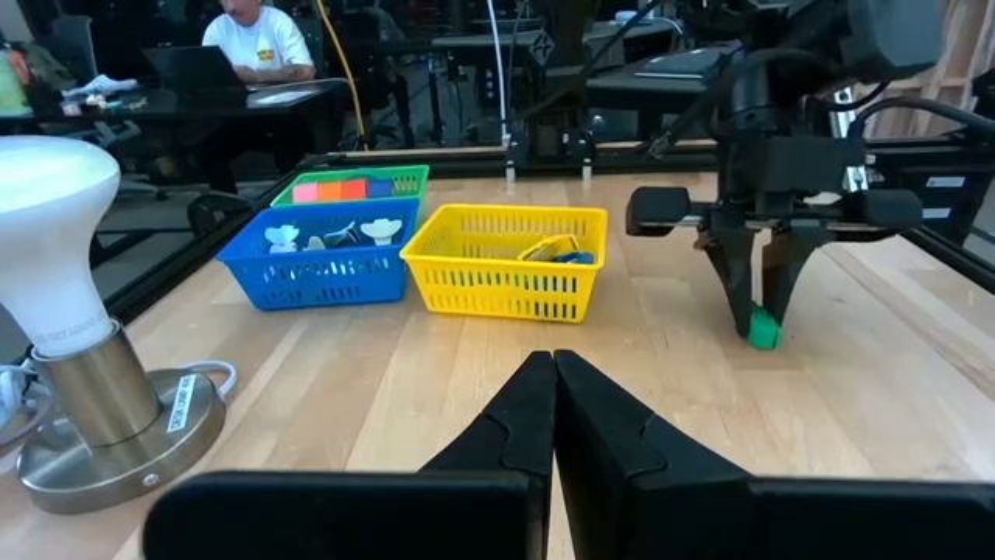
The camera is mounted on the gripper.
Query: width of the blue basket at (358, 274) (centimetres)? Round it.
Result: Approximately 14 centimetres
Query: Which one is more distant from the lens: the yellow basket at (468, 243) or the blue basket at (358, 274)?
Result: The yellow basket
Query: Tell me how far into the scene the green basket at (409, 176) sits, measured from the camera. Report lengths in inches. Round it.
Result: Approximately 23 inches
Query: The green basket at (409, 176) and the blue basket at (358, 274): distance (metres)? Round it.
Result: Approximately 0.21 metres
